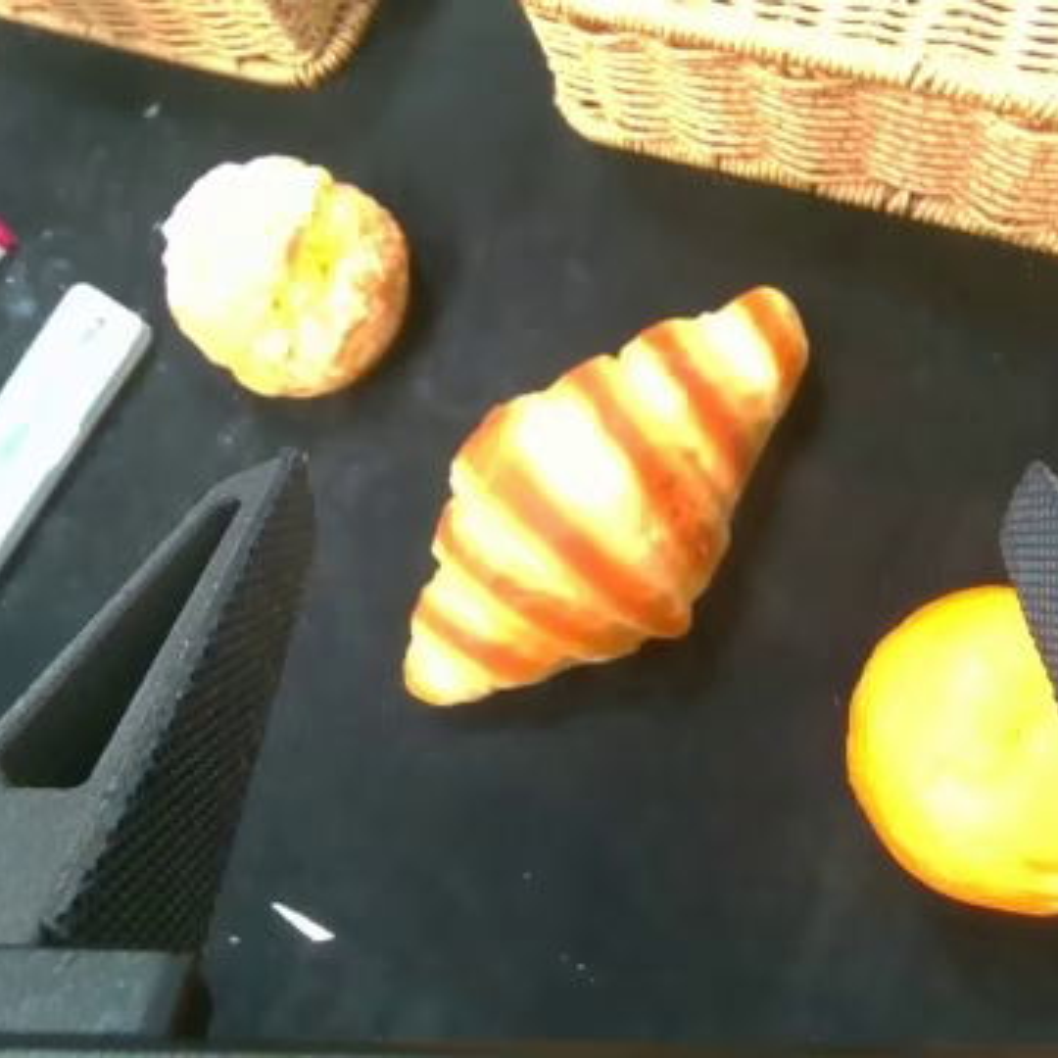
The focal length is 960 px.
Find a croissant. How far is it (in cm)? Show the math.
Location: (595, 504)
Endpoints: (468, 438), (726, 551)
Span in the image = sqrt((726 - 468)**2 + (551 - 438)**2) = 282 px
Actual span ~ 8.0 cm
Distance from the camera = focal length * actual span / span in the image = 960 * 8.0 / 282 = 27.2 cm
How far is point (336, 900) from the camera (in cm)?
29.2
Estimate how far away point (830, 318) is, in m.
0.290
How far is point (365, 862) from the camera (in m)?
0.292
